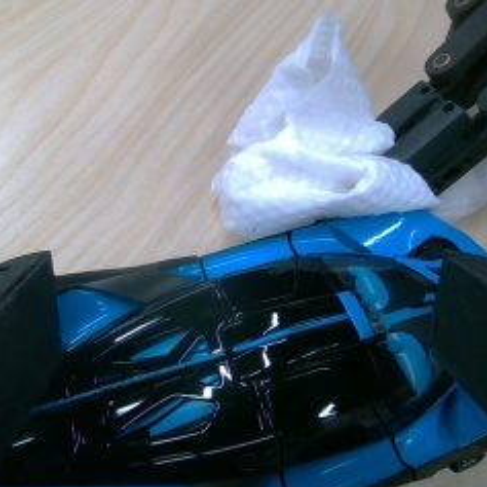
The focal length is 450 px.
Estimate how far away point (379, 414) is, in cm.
8.9
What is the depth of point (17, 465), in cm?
7.5
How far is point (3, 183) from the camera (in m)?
0.15
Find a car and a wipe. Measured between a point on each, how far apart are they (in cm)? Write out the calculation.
Car: at (251, 377), depth: about 8.8 cm
Wipe: at (305, 173), depth: about 11.6 cm
Gap in the image plane: about 4.8 cm
Depth gap = 11.6 - 8.8 = 2.8 cm
Distance = sqrt(gap in the image plane^2 + depth gap^2) = sqrt(4.8^2 + 2.8^2) = 5.6 cm
